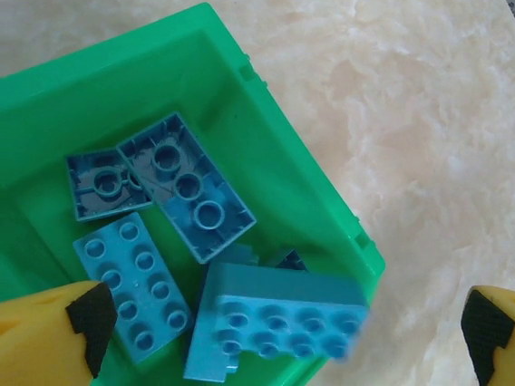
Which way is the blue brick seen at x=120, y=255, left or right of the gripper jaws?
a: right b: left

b: left

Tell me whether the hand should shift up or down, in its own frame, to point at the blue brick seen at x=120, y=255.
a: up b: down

b: down

